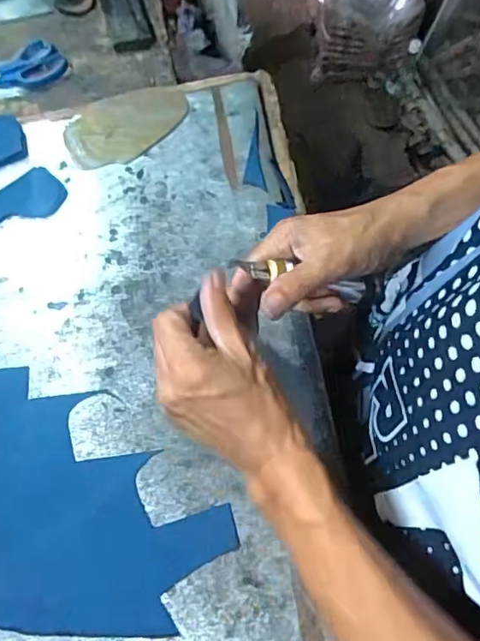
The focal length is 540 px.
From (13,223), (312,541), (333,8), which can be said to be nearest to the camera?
(312,541)

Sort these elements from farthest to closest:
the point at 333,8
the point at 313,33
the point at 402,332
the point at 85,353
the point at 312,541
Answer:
1. the point at 313,33
2. the point at 333,8
3. the point at 85,353
4. the point at 402,332
5. the point at 312,541

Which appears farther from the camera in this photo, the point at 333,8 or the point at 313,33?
the point at 313,33

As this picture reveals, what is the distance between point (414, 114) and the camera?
171.9cm

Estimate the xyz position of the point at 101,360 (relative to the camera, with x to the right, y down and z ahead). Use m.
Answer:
(-0.134, 0.038, 0.519)

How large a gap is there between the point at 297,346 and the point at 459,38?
5.143 ft

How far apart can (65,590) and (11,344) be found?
23.0 cm

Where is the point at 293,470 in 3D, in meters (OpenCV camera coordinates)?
(0.032, 0.089, 0.323)

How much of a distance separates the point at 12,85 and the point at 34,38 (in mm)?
80

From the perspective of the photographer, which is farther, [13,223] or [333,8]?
[333,8]

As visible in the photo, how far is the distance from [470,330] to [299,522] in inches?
5.75

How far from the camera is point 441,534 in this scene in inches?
14.17

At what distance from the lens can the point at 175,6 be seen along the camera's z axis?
1120mm

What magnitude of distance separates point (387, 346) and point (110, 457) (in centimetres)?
26.1

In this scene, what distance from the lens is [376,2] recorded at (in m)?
1.608

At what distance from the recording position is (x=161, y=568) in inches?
17.67

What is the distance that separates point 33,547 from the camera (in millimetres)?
456

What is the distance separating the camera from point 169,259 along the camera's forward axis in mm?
554

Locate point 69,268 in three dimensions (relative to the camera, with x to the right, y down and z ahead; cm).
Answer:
(-17.7, -5.4, 55.6)

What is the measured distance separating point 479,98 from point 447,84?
111 millimetres

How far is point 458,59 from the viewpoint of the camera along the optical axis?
1670 millimetres

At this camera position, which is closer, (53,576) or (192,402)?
(192,402)

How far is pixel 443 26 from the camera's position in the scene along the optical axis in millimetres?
1643
